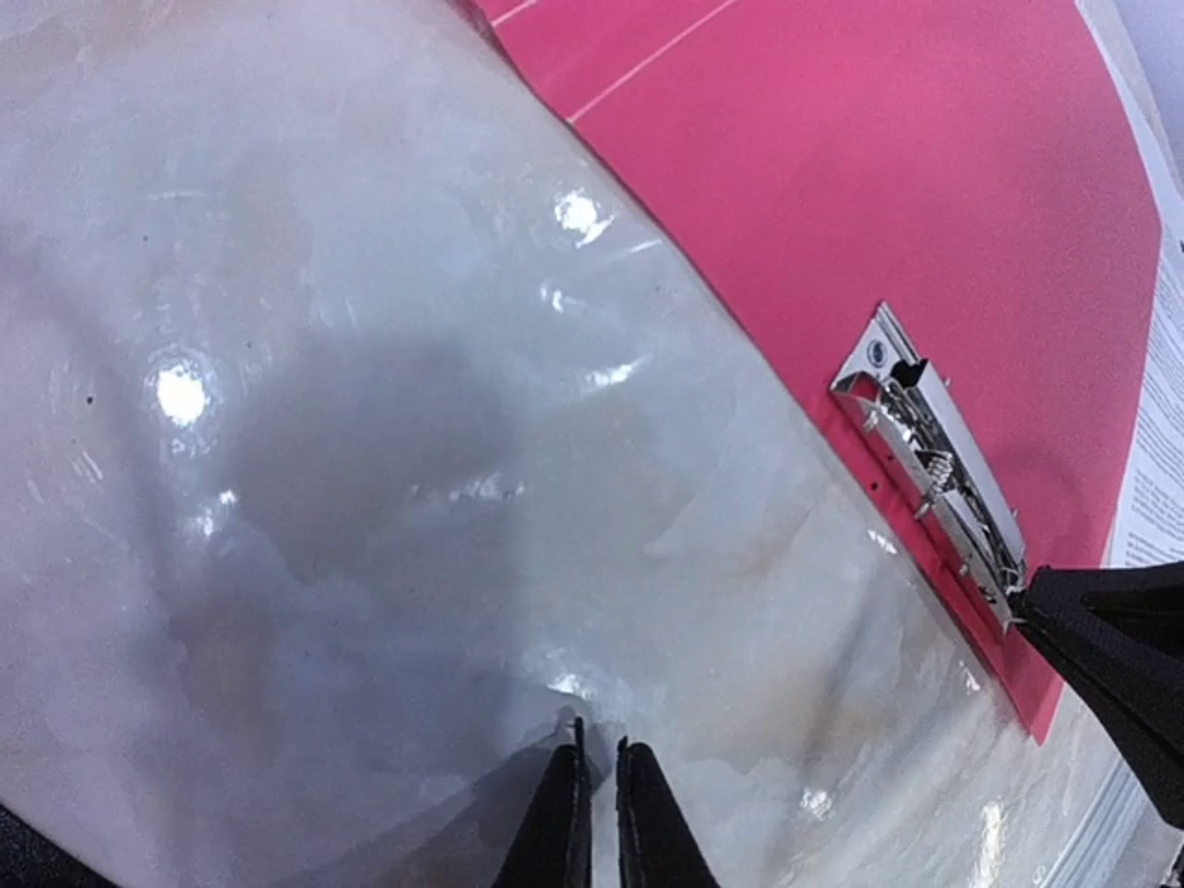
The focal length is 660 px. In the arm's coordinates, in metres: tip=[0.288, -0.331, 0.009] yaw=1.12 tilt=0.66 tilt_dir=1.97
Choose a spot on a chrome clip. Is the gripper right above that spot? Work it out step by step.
Chrome clip: at (890, 389)
Spot straight below the gripper: (590, 759)
Offset right in the picture ≈ 0.068 m
Offset up in the picture ≈ 0.062 m
Picture right, in the arm's axes = (cos(yaw), sin(yaw)) = (cos(1.12), sin(1.12)) = (0.436, 0.900)
Picture up, in the arm's axes = (-sin(yaw), cos(yaw)) = (-0.900, 0.436)
Move = offset right · picture right + offset up · picture up = 0.068 · (0.436, 0.900) + 0.062 · (-0.900, 0.436) = (-0.026, 0.088) m
New position = tip + move = (0.288, -0.331) + (-0.026, 0.088) = (0.262, -0.243) m
Length of the move = √((-0.026)² + 0.088²) = 0.092 m
Lined up (within 0.02 m)? 0.092 ≥ 0.02, so no
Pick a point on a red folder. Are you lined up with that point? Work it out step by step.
Red folder: at (927, 158)
Spot straight below the gripper: (590, 759)
Offset right in the picture ≈ 0.100 m
Offset up in the picture ≈ 0.125 m
Picture right, in the arm's axes = (cos(yaw), sin(yaw)) = (cos(1.12), sin(1.12)) = (0.436, 0.900)
Picture up, in the arm's axes = (-sin(yaw), cos(yaw)) = (-0.900, 0.436)
Move = offset right · picture right + offset up · picture up = 0.100 · (0.436, 0.900) + 0.125 · (-0.900, 0.436) = (-0.069, 0.145) m
New position = tip + move = (0.288, -0.331) + (-0.069, 0.145) = (0.219, -0.186) m
Length of the move = √((-0.069)² + 0.145²) = 0.161 m
Lined up (within 0.02 m)? 0.161 ≥ 0.02, so no
